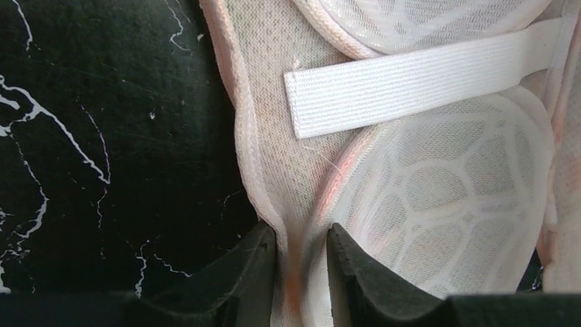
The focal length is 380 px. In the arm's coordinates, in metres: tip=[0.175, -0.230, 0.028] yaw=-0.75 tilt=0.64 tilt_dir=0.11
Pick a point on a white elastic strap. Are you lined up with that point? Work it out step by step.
White elastic strap: at (360, 93)
Going straight down, the gripper lands at: (297, 227)
Error right in the picture ≈ 0.024 m
Error up in the picture ≈ 0.051 m
Picture right, in the arm's axes = (cos(yaw), sin(yaw)) = (cos(-0.75), sin(-0.75)) = (0.732, -0.682)
Picture up, in the arm's axes = (-sin(yaw), cos(yaw)) = (0.682, 0.732)
Move = error right × picture right + error up × picture up = 0.024 × (0.732, -0.682) + 0.051 × (0.682, 0.732) = (0.052, 0.021) m
New position = tip + move = (0.175, -0.230) + (0.052, 0.021) = (0.227, -0.209) m
Distance to move = √(0.052² + 0.021²) = 0.056 m
Lined up (within 0.02 m)? 0.056 ≥ 0.02, so no
